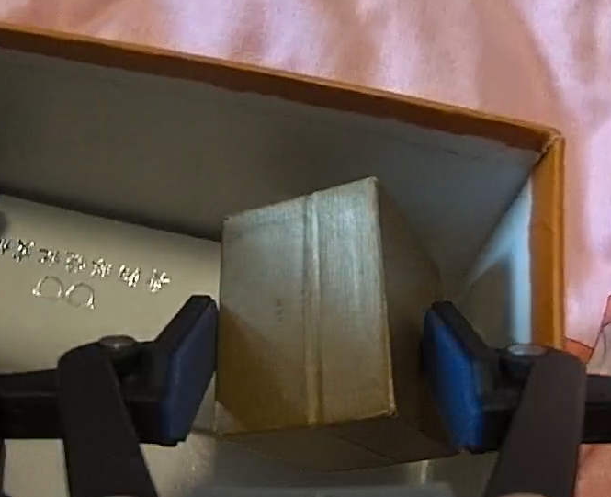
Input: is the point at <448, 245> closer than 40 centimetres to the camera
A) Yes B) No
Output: A)
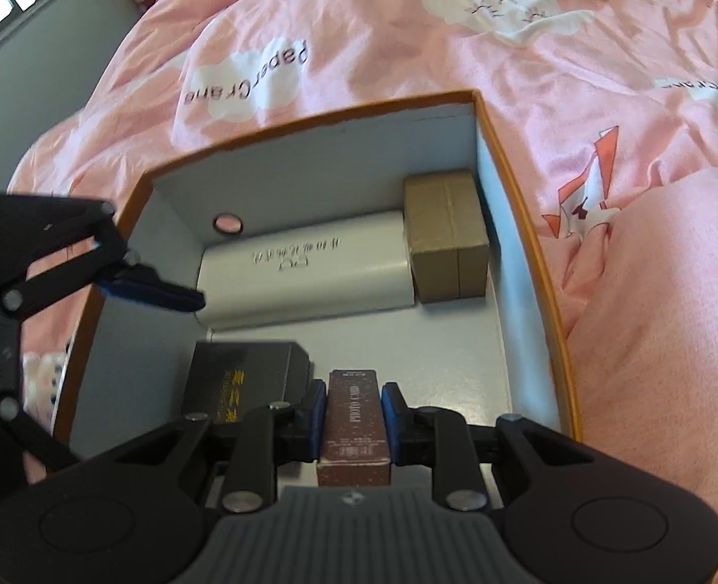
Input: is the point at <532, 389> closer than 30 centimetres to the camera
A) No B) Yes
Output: B)
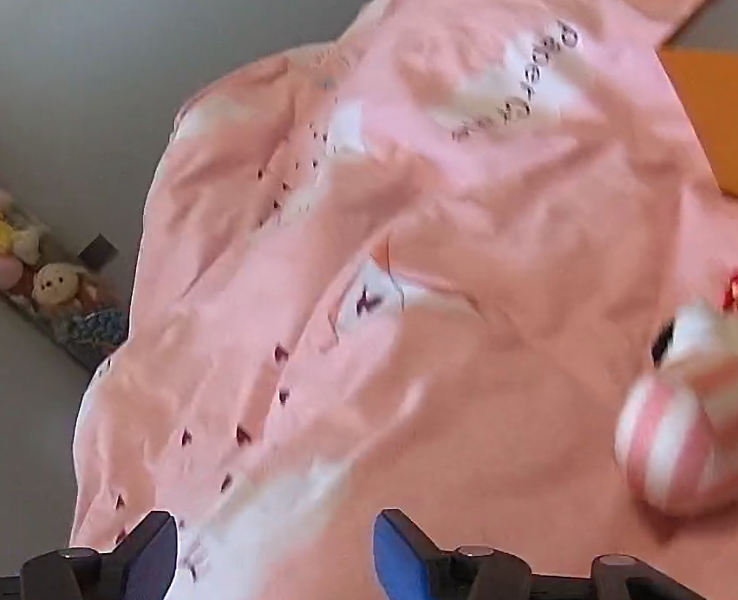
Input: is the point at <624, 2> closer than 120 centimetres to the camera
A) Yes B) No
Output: A)
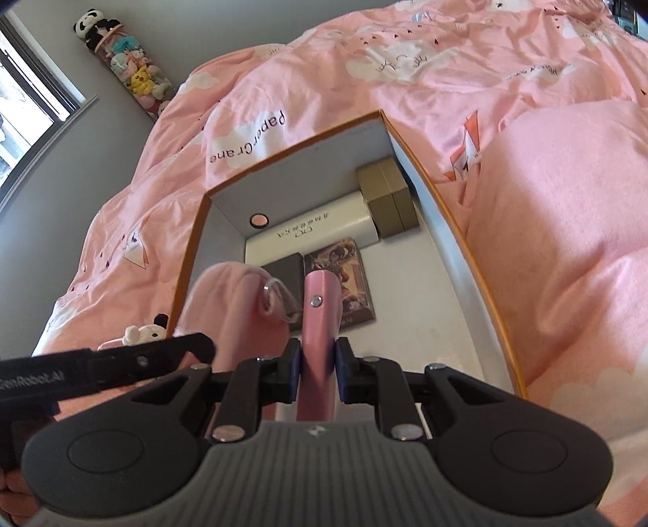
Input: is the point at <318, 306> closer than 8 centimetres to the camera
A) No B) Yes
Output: A)
